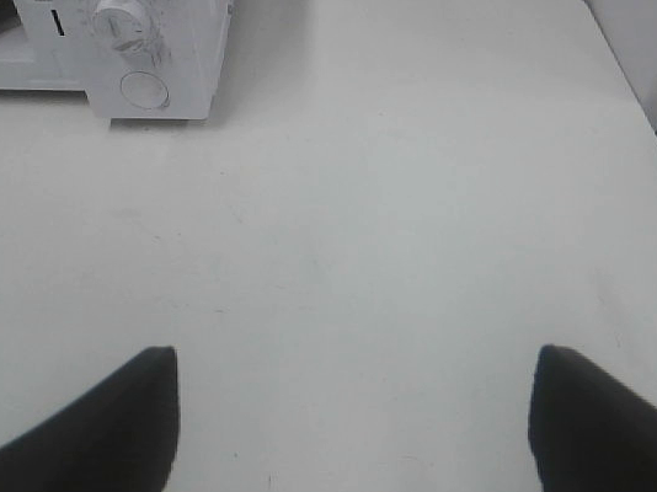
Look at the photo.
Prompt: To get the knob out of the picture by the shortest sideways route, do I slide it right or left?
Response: left

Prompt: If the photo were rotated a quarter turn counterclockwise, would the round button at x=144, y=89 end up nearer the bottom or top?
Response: bottom

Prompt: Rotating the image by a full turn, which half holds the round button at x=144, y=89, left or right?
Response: left

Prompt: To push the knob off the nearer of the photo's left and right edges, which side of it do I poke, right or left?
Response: right

